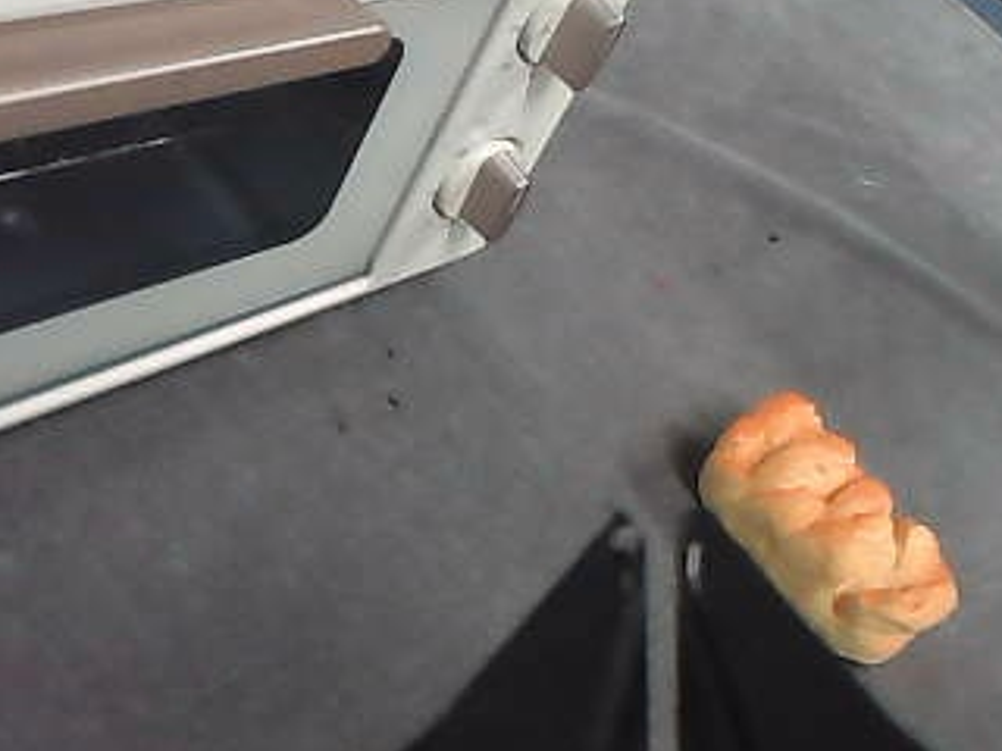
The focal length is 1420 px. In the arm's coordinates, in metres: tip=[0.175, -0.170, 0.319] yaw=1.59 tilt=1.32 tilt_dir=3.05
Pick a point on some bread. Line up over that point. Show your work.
Bread: at (865, 571)
Going straight down, the gripper lands: below the picture
Error right in the picture: about 0.189 m
Error up in the picture: about 0.256 m
Picture right, in the arm's axes = (cos(yaw), sin(yaw)) = (cos(1.59), sin(1.59)) = (-0.019, 1.000)
Picture up, in the arm's axes = (-sin(yaw), cos(yaw)) = (-1.000, -0.019)
Move = error right * picture right + error up * picture up = 0.189 * (-0.019, 1.000) + 0.256 * (-1.000, -0.019) = (-0.260, 0.184) m
Target = tip + move = (0.175, -0.170) + (-0.260, 0.184) = (-0.085, 0.014) m
Distance to move = sqrt((-0.260)^2 + 0.184^2) = 0.319 m
Lined up before the move (within 0.02 m)? 0.319 >= 0.02, so no
